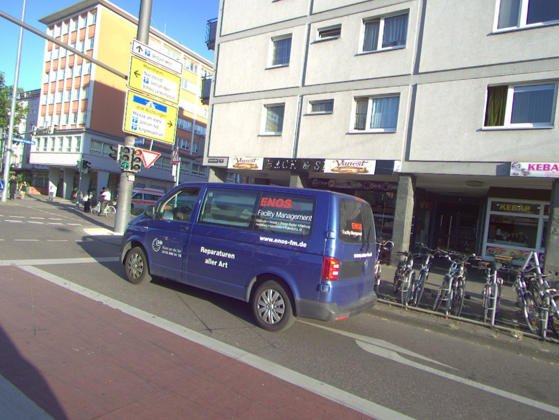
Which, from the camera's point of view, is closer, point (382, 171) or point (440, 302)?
point (440, 302)

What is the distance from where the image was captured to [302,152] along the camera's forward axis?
45.0 ft

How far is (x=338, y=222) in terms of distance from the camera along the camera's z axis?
4357 mm

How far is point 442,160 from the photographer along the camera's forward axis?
10.7 meters

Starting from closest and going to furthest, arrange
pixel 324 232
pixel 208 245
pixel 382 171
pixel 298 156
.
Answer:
pixel 324 232
pixel 208 245
pixel 382 171
pixel 298 156

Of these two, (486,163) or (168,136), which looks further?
(168,136)

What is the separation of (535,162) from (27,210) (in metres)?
22.2

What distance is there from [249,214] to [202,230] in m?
0.78

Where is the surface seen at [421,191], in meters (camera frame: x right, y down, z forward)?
(6.09, -0.74, 14.53)

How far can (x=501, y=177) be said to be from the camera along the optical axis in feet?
32.8

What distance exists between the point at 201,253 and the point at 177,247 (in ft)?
1.78

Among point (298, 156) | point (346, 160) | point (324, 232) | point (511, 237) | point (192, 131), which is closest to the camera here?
point (324, 232)

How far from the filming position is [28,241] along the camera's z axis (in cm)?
936

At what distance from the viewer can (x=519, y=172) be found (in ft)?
31.0

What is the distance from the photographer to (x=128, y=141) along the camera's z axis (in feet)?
147

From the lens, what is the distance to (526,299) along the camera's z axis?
5570 millimetres

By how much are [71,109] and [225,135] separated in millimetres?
36802

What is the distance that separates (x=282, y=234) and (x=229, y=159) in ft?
38.6

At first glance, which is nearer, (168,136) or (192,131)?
(168,136)

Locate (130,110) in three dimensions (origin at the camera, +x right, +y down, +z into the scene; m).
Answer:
(-5.47, -3.50, 13.08)

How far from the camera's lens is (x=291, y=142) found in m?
14.1

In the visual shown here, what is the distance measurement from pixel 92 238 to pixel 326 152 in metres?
8.58

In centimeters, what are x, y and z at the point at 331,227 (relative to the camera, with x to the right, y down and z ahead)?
(65, 21, 429)
